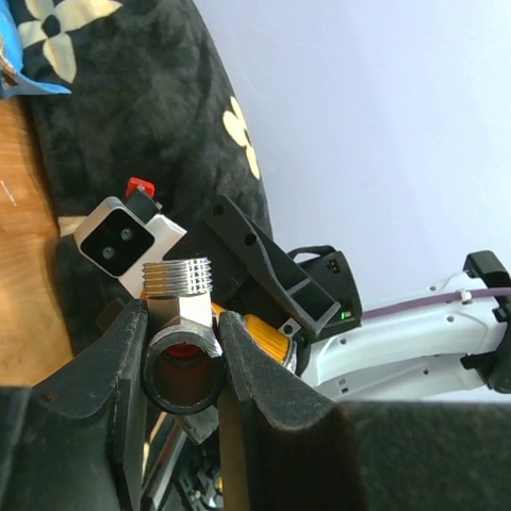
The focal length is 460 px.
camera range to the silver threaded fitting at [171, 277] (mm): 128
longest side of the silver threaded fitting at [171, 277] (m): 0.02
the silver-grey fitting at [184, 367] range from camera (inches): 5
